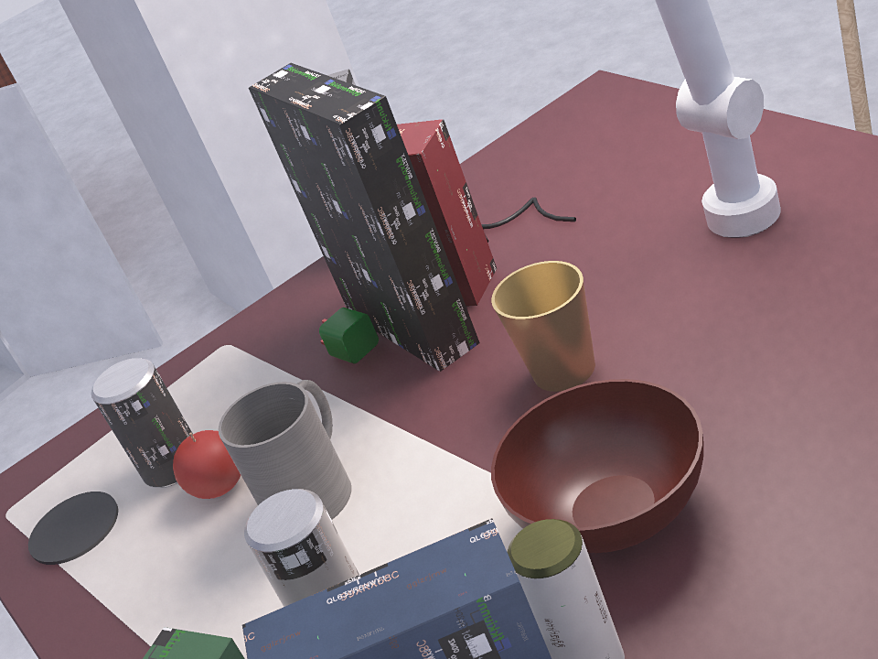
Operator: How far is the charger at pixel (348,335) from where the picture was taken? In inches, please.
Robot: 52.4
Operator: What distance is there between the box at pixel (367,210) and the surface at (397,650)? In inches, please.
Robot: 21.6
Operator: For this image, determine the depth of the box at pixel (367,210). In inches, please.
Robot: 47.0
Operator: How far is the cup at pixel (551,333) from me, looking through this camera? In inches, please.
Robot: 45.4
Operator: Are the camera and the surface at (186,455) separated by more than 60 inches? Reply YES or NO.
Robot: NO
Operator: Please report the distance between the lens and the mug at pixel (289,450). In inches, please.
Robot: 43.6
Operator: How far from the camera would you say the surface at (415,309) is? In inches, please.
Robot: 49.0
